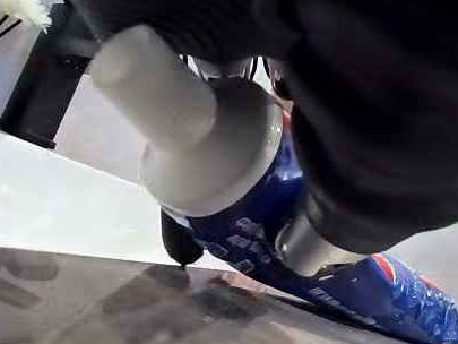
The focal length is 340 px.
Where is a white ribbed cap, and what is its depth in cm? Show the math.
Location: (135, 69)
Edges: (127, 116), (182, 62)
Span in pixels = √((182 - 127)² + (116 - 62)²) = 77 px
Physical span ≈ 1.7 cm
Distance = focal length · physical span / span in pixels = 340 · 1.7 / 77 = 7.5 cm
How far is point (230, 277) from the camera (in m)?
0.15
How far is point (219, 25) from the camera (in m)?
0.07
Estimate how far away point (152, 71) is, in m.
0.07
